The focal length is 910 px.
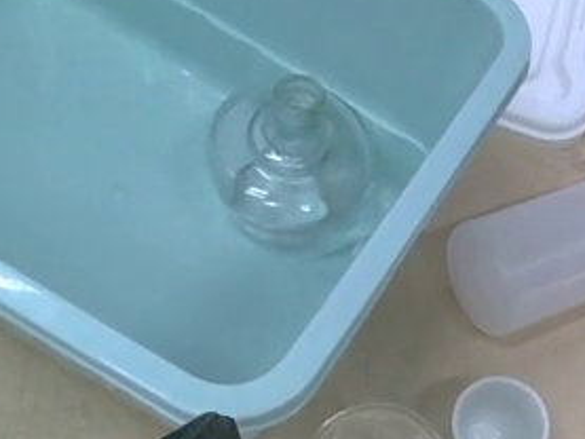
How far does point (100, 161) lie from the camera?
48.0cm

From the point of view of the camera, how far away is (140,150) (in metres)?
0.484

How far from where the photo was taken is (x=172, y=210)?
1.541 feet

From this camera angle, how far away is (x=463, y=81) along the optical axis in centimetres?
40.2

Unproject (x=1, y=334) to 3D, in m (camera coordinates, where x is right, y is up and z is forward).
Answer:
(-0.125, -0.052, 0.438)

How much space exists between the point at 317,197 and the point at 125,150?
0.109 metres

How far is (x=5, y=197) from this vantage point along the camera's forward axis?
46.8 centimetres

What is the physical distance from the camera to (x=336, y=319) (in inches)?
11.53

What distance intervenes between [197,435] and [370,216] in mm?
337

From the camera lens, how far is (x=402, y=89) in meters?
0.430

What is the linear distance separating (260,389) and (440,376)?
0.590 feet

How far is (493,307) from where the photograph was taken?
1.392ft

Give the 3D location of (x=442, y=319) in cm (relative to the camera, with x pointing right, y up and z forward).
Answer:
(7.6, -5.1, 45.5)

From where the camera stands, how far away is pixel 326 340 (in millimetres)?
289

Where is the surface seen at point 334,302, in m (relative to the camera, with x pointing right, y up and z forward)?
(0.014, -0.027, 0.296)

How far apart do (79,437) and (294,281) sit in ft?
0.389

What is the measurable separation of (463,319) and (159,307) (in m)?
0.147
